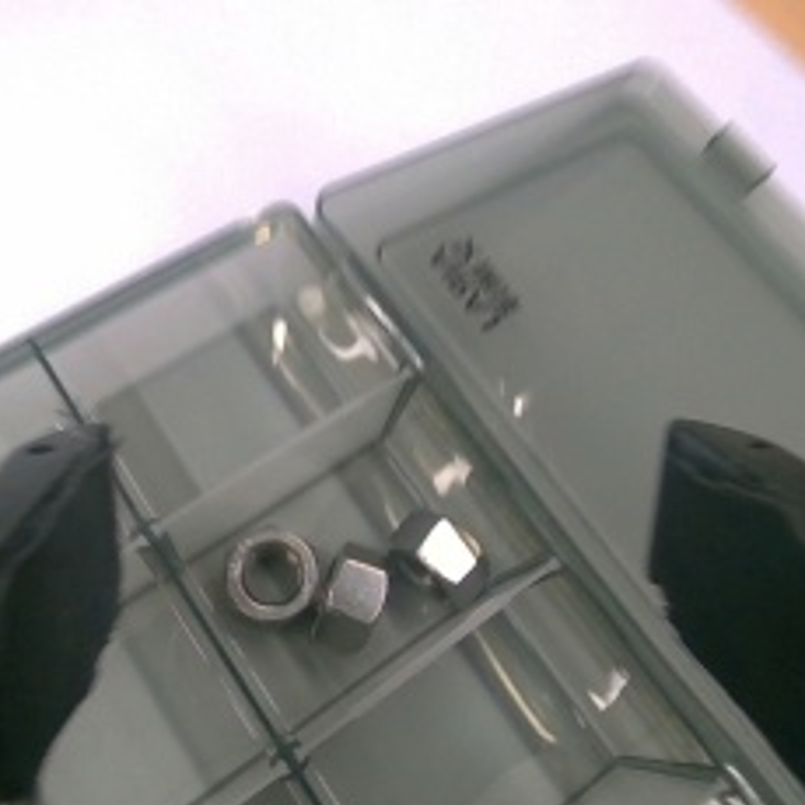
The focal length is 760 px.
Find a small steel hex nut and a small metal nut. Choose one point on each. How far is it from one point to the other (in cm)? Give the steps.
Small steel hex nut: pixel (439, 561), depth ≈ 18.0 cm
Small metal nut: pixel (351, 600), depth ≈ 17.4 cm
Difference in the image plane ≈ 2.2 cm
Depth difference = 18.0 − 17.4 = 0.6 cm
Total distance = √(difference in the image plane² + depth difference²) = √(2.2² + 0.6²) = 2.3 cm
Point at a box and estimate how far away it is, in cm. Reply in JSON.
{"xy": [561, 285], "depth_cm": 21.0}
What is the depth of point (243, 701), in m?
0.17
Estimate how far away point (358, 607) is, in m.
0.17
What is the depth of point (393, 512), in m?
0.19
